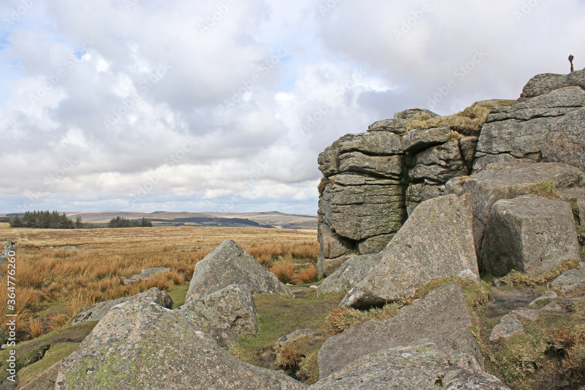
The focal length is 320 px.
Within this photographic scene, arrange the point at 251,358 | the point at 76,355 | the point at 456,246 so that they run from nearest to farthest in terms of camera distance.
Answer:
1. the point at 76,355
2. the point at 251,358
3. the point at 456,246

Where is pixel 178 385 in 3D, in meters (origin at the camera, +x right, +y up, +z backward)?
(-1.40, -2.34, -4.00)

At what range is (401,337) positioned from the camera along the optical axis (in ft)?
18.0

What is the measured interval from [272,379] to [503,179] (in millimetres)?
9580

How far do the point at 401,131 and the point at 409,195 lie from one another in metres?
3.49

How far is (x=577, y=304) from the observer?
5250mm

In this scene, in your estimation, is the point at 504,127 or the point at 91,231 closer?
the point at 504,127

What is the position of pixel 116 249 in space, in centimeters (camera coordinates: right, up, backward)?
(-1774, -553, -3257)

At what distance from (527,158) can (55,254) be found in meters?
32.3

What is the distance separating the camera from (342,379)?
3.82m

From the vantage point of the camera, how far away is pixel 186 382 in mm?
4035

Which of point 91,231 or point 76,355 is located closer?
point 76,355

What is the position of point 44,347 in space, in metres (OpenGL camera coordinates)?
(-6.16, -3.80, -8.06)

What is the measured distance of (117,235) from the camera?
61.2m

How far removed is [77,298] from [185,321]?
1026cm

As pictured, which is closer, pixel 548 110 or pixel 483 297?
pixel 483 297

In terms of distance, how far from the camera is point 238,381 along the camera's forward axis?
14.1 feet

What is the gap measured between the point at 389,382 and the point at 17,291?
1467 centimetres

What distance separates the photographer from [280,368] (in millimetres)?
5971

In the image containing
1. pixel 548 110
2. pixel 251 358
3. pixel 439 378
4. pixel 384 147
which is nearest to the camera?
pixel 439 378

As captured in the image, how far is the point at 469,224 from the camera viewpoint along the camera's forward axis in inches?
305

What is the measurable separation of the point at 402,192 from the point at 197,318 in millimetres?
12268

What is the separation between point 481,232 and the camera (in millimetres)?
9446
